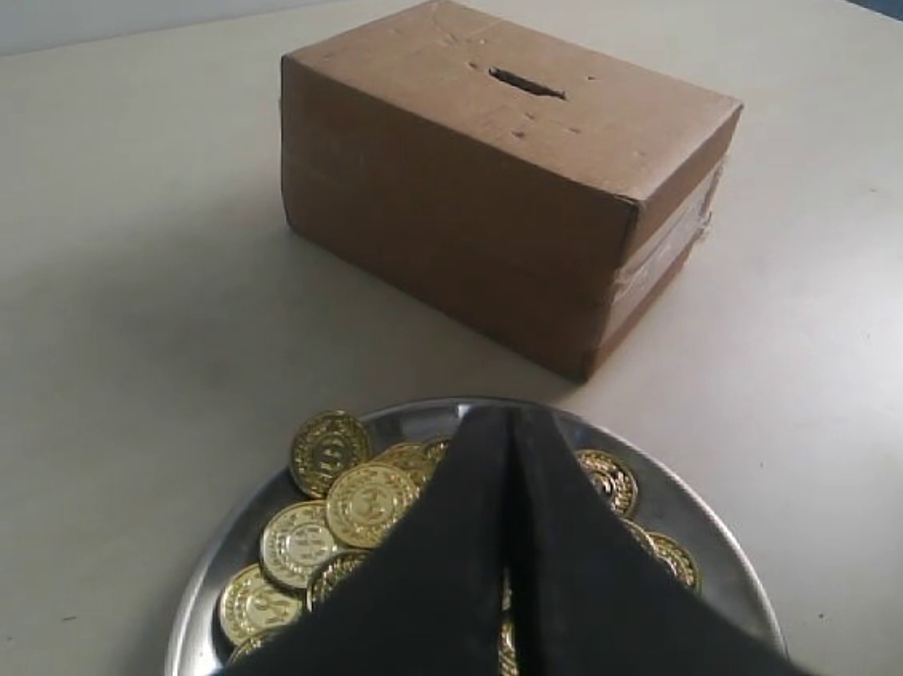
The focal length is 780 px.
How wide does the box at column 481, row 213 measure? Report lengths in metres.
Roughly 0.229 metres.

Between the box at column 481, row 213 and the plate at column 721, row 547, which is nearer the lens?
The plate.

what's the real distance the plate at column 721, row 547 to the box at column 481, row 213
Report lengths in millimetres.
Roughly 169 millimetres.

